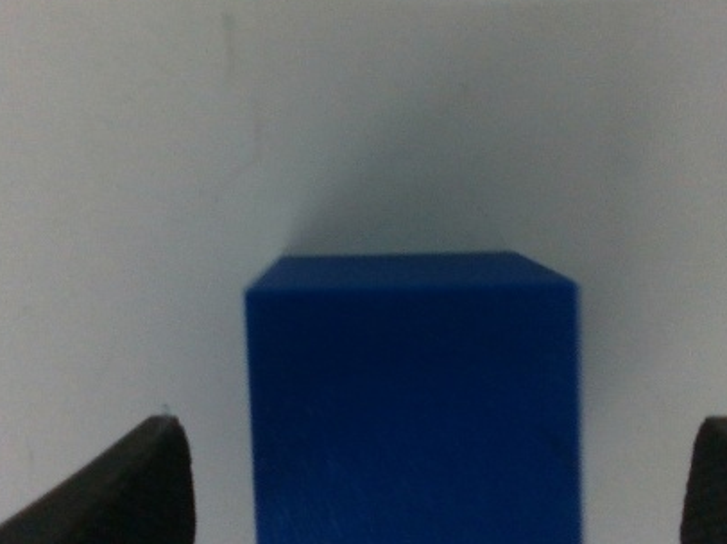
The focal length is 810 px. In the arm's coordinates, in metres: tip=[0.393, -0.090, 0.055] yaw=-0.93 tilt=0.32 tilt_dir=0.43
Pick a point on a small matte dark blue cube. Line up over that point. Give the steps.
Small matte dark blue cube: pixel (414, 419)
Going straight down, the gripper lands at: (433, 489)
Error right in the image ≈ -0.003 m
Error up in the image ≈ 0.011 m
Image right, in the arm's axes = (cos(yaw), sin(yaw)) = (cos(-0.93), sin(-0.93)) = (0.598, -0.802)
Image up, in the arm's axes = (-sin(yaw), cos(yaw)) = (0.802, 0.598)
Move = error right · image right + error up · image up = -0.003 · (0.598, -0.802) + 0.011 · (0.802, 0.598) = (0.007, 0.009) m
New position = tip + move = (0.393, -0.090) + (0.007, 0.009) = (0.400, -0.081) m
Distance to move = √(0.007² + 0.009²) = 0.011 m
Lined up before the move (within 0.02 m)? 0.011 < 0.02, so yes
